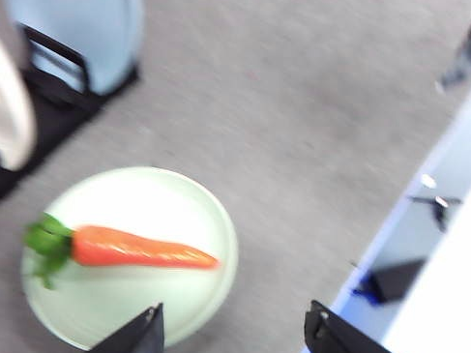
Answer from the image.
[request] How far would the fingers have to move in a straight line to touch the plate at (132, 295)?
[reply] 12.5 inches
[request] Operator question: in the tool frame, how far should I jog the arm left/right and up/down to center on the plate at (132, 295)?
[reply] left: 4.0 inches, then down: 5.6 inches
